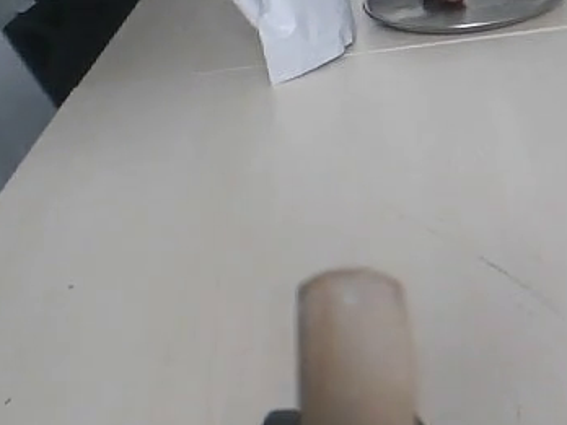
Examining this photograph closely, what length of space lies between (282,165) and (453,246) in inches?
6.66

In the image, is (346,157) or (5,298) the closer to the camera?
(5,298)

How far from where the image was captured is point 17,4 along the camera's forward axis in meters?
1.34

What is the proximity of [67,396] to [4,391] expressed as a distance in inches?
1.47

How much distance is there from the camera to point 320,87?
0.70m

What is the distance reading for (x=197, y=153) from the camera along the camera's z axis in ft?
2.06

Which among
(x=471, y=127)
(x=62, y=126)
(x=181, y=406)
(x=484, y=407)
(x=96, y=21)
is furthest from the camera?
(x=96, y=21)

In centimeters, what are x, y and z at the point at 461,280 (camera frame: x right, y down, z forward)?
(9.8, 3.8, 43.5)

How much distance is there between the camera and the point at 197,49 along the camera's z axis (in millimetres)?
834

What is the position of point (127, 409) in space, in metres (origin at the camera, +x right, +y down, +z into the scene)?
(-0.075, 0.096, 0.393)

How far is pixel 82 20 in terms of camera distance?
1.17 m

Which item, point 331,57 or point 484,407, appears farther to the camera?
point 331,57

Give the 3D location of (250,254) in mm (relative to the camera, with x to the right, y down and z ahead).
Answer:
(-20, 26, 492)

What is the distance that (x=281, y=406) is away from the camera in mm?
376

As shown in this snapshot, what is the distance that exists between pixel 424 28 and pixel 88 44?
1.995 ft

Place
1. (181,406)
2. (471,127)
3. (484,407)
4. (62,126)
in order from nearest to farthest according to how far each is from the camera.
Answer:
(484,407), (181,406), (471,127), (62,126)

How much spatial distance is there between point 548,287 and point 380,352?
36.0 cm

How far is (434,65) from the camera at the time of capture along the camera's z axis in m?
0.70

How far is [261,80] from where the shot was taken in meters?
0.73

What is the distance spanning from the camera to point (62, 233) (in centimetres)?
55.3

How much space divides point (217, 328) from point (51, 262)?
0.478ft

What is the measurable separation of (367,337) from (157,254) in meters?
0.44

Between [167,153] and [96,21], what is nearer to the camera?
[167,153]
